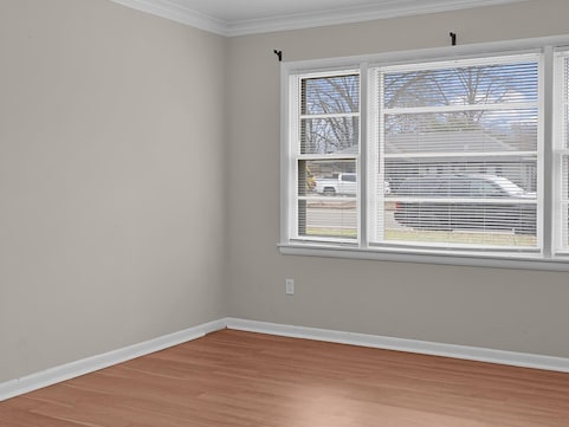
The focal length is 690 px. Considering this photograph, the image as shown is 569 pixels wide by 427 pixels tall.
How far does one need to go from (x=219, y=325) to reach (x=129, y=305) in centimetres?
115

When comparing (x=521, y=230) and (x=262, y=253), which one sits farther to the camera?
(x=262, y=253)

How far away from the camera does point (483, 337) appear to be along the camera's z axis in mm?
4967

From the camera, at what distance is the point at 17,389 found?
4.05 m

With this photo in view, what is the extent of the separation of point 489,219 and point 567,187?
57 centimetres

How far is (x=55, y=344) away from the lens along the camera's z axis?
4.33m

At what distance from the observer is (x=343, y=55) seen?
5432 millimetres

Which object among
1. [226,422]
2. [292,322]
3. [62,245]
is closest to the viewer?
[226,422]

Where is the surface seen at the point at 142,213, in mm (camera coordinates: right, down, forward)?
(-1051, 0, 5066)

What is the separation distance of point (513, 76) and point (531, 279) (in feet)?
4.71

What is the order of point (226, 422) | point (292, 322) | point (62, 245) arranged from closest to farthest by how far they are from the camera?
1. point (226, 422)
2. point (62, 245)
3. point (292, 322)

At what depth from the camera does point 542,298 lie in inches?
188

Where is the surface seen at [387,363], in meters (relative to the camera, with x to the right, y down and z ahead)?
(0.72, 1.05, 4.85)

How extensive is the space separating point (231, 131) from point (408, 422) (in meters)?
3.15

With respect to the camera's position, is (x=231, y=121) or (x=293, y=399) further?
(x=231, y=121)

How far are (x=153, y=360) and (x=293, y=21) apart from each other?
9.42ft

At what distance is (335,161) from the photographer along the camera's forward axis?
5.60 meters

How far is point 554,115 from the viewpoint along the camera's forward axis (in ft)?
15.5

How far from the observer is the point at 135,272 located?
501cm

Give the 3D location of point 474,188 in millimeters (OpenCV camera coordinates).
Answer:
(1389, -181, 5065)

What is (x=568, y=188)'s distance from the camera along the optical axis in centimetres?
474

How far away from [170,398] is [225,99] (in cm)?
283

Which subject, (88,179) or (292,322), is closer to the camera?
(88,179)
